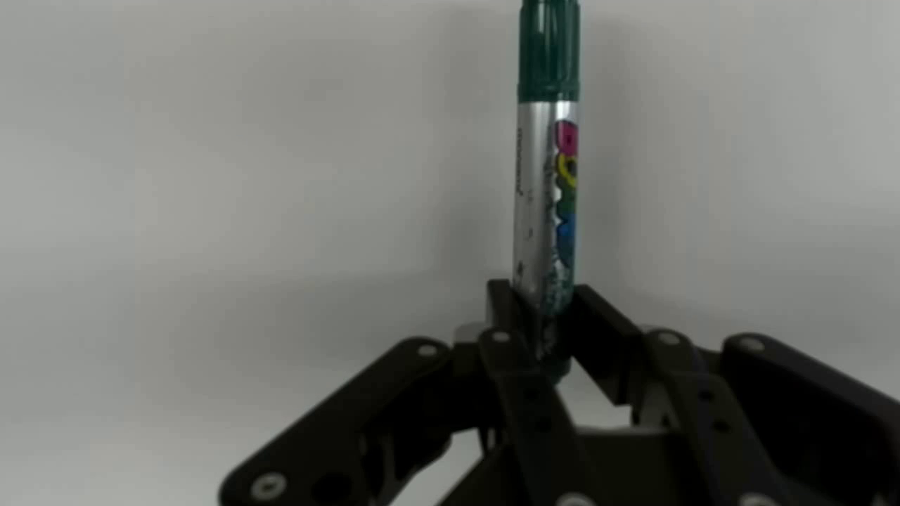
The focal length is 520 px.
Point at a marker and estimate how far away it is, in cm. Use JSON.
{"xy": [545, 218], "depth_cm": 14.8}
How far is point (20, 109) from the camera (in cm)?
19.3
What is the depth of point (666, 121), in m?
0.173
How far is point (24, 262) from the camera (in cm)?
21.1
